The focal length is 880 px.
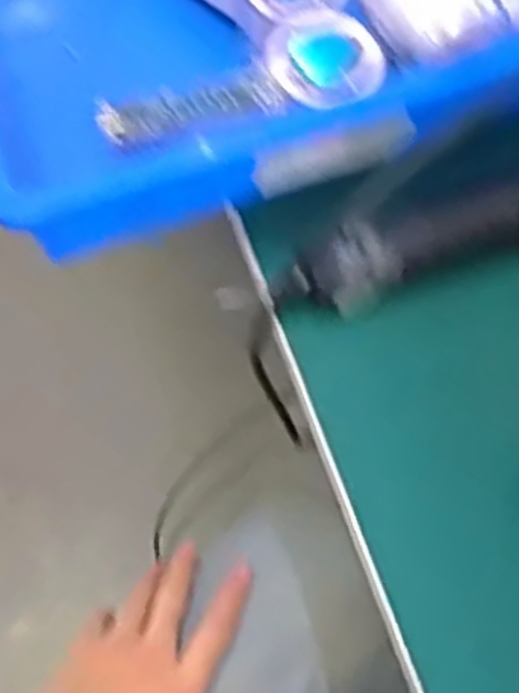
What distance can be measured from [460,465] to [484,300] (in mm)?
85

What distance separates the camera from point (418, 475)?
18.00 inches

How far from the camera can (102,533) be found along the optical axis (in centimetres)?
117.9

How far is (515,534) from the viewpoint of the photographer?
442mm

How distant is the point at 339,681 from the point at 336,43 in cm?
36.3

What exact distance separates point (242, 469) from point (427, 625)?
67.6cm

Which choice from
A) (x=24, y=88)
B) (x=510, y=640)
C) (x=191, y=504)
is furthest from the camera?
(x=191, y=504)

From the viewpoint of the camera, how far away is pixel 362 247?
42.3 cm

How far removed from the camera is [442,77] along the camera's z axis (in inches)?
16.54

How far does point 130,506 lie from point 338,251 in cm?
82.8

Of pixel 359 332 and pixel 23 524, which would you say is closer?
pixel 359 332

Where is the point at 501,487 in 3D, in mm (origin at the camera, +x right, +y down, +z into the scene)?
(119, 68, 448)

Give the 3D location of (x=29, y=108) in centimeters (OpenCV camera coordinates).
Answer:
(-12.9, -13.4, 47.5)

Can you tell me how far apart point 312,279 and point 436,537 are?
0.463 feet

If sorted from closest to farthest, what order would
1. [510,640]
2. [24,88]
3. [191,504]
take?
[510,640] → [24,88] → [191,504]

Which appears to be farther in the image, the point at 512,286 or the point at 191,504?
the point at 191,504

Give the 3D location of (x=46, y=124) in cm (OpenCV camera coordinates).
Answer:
(-12.0, -12.5, 47.8)

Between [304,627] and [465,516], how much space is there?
13.0 cm

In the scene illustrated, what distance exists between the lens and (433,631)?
1.432 ft

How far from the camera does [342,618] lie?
0.537 metres

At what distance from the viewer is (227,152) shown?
16.64 inches

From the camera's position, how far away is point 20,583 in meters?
1.170
